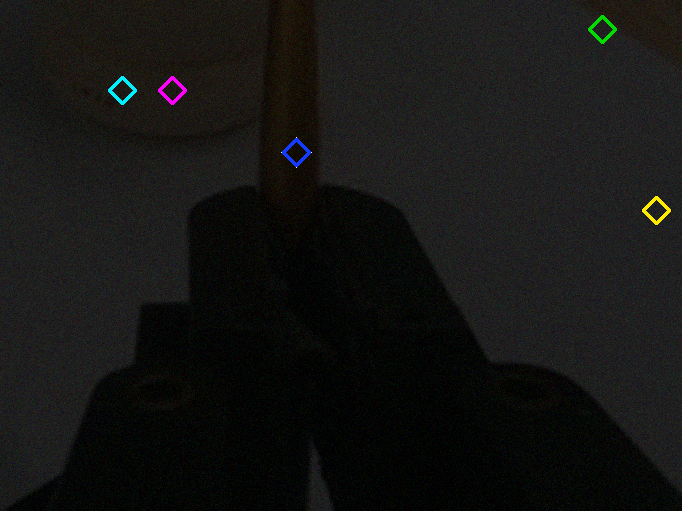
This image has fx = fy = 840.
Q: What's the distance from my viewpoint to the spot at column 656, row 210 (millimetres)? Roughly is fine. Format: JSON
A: {"value_mm": 304}
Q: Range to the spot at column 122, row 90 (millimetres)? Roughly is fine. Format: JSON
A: {"value_mm": 272}
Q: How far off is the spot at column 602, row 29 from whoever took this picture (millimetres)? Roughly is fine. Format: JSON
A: {"value_mm": 379}
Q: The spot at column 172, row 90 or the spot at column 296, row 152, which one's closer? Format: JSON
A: {"value": "spot at column 296, row 152"}
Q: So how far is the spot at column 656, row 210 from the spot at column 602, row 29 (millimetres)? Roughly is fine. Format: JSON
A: {"value_mm": 111}
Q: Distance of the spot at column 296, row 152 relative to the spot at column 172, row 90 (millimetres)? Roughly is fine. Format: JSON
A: {"value_mm": 175}
